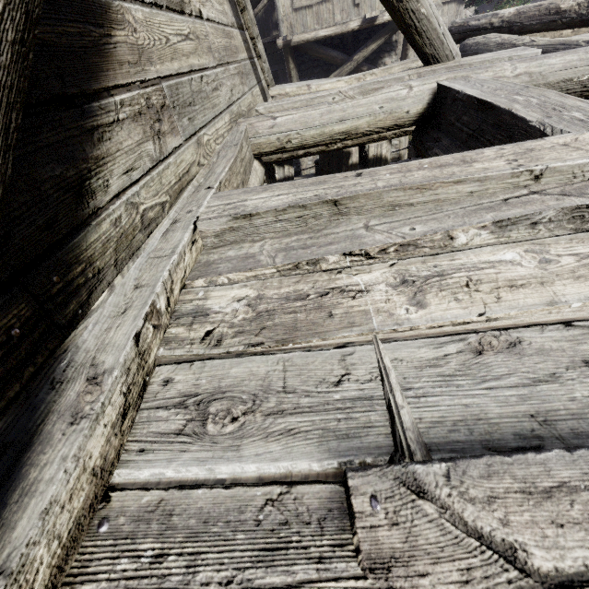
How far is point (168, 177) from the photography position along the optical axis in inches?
67.5

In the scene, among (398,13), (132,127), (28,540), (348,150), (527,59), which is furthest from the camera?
(348,150)

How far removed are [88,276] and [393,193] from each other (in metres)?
1.38

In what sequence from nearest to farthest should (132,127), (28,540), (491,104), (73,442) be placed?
(28,540), (73,442), (132,127), (491,104)

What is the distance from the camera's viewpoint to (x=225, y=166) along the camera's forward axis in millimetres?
2227

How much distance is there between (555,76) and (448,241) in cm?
329

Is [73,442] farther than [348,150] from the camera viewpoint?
No

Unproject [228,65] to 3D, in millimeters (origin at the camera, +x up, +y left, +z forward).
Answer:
(2615, 760, 3364)

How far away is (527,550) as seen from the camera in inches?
20.9

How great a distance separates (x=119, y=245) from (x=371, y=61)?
15706 mm

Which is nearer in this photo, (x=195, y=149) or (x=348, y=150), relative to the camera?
(x=195, y=149)

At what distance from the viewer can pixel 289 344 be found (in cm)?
107

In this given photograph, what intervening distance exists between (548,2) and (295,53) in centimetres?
1027

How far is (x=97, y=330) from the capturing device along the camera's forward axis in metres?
1.01

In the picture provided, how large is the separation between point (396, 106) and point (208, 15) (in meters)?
2.11

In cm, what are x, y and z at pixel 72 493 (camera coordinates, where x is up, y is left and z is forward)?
(-46, 52, 69)

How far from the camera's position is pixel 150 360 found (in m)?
1.08

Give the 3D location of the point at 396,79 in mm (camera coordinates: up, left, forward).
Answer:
(3149, -1497, 4316)

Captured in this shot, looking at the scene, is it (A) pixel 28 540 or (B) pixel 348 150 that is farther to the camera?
(B) pixel 348 150

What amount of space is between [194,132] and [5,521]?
228 centimetres

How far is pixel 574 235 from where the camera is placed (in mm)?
1224

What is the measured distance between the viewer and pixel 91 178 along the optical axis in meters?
1.14

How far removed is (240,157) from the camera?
8.66 ft
